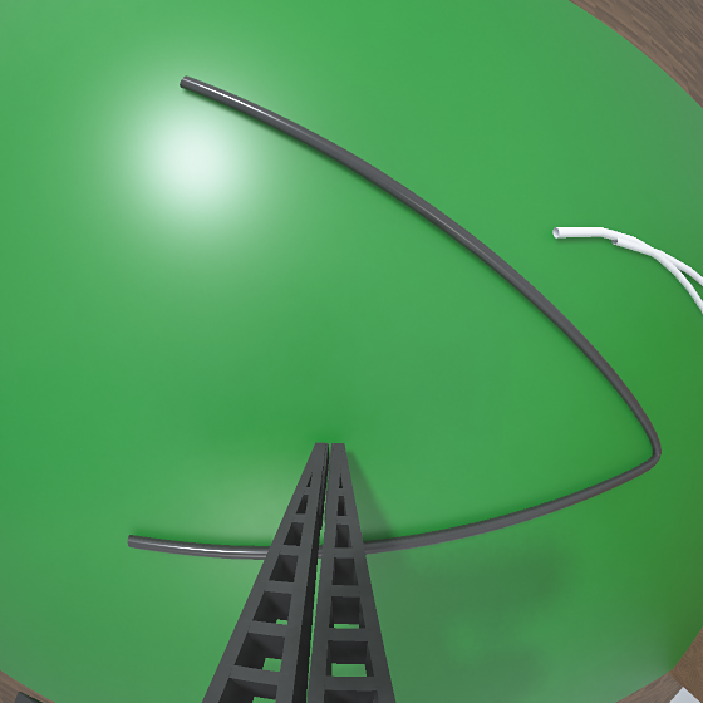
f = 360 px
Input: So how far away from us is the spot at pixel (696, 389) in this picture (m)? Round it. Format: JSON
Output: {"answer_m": 0.17}
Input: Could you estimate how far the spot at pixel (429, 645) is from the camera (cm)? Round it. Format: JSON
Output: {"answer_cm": 15}
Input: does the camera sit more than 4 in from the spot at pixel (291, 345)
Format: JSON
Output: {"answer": true}
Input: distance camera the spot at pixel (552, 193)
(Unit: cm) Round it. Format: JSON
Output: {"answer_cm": 14}
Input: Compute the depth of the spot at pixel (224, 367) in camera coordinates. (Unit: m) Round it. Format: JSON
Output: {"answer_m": 0.13}
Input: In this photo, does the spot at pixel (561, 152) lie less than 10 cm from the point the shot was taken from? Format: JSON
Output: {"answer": false}
